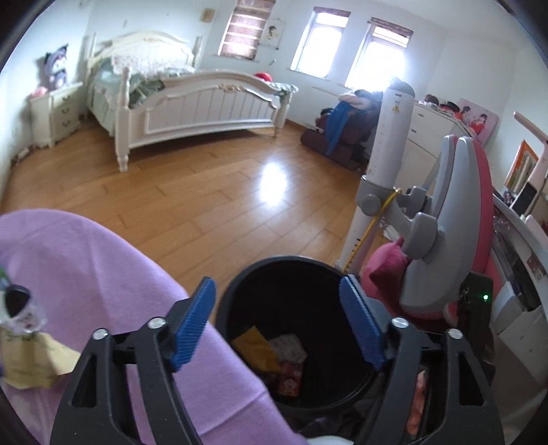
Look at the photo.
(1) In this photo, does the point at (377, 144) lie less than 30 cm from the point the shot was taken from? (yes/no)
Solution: no
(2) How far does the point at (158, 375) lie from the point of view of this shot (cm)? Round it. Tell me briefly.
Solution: Roughly 4 cm from the viewpoint.
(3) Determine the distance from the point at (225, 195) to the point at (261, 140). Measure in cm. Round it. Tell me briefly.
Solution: ~128 cm
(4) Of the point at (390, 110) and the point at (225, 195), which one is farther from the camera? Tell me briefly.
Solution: the point at (225, 195)
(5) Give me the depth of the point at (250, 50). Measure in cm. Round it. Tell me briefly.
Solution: It's roughly 277 cm from the lens.
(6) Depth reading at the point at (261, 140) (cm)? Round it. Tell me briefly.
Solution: Roughly 224 cm.
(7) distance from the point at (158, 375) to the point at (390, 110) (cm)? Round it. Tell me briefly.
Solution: roughly 53 cm
